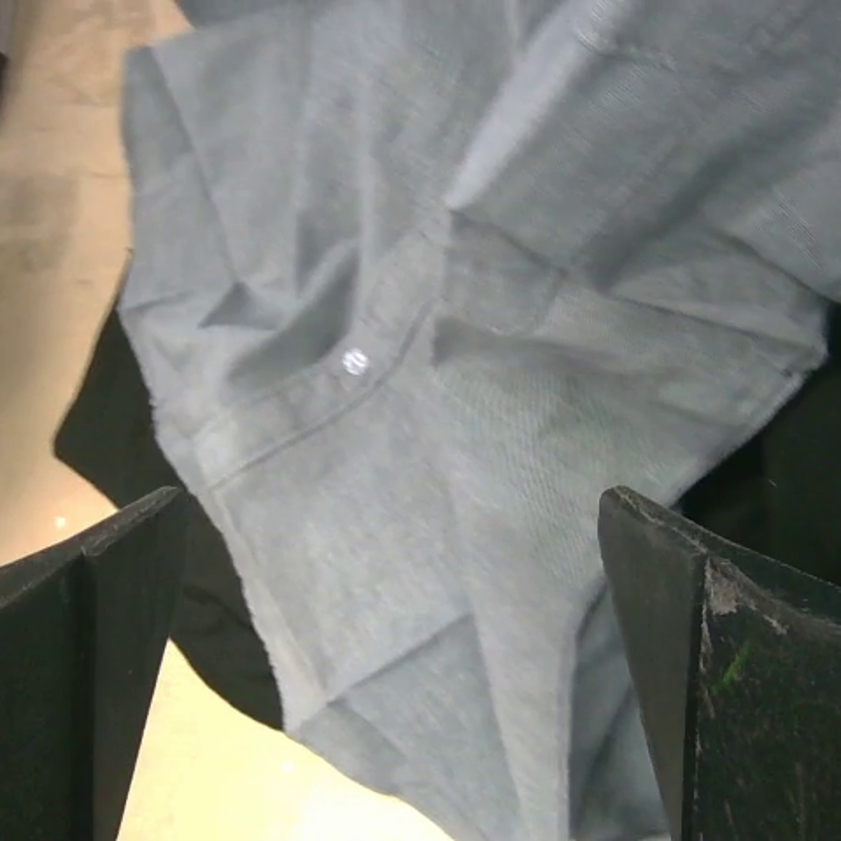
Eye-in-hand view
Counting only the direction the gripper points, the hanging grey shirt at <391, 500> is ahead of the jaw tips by 8.4 cm.
